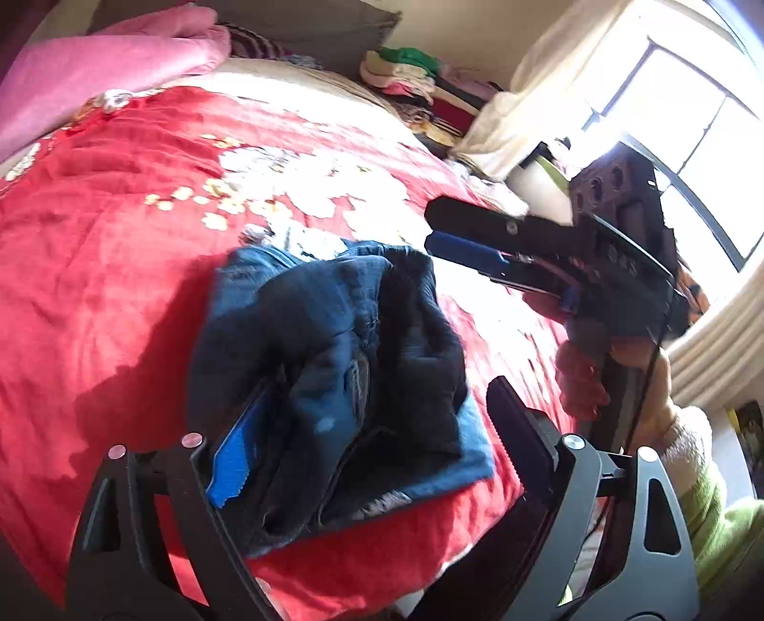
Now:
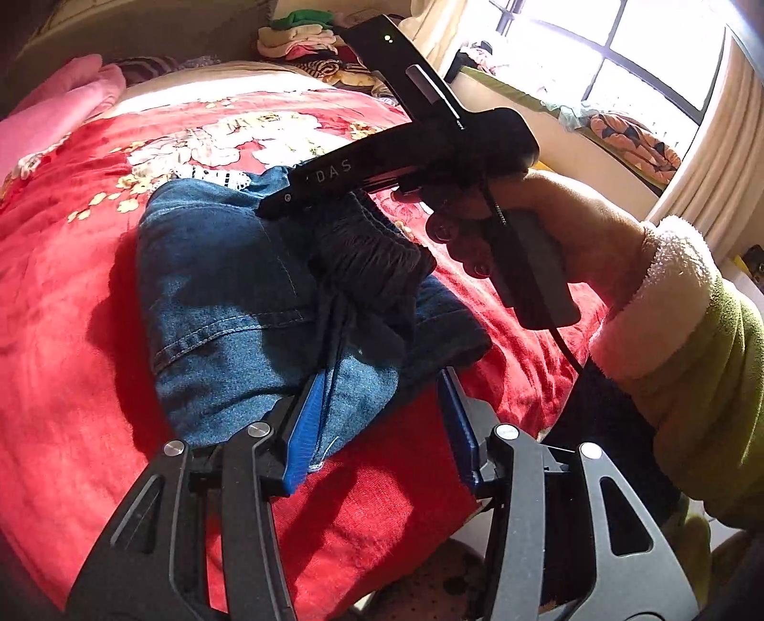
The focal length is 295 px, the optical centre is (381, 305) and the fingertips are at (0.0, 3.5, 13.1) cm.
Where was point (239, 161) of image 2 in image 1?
[332, 219]
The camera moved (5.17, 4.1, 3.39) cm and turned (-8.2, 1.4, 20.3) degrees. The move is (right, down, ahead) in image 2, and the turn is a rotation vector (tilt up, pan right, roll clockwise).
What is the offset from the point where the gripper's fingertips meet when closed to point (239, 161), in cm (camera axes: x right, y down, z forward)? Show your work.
In image 1: (332, 219)
Lens distortion: too large to triangulate
Depth by eye ~ 25.6 cm
Right of the camera ~ -14.8 cm
Down from the camera ~ -15.0 cm
From the fingertips = (right, down, depth) - fingertips = (-14.8, -15.0, 25.6) - (0.0, 3.5, 13.1) = (-14.8, -18.5, 12.5) cm
Between the fingers? no
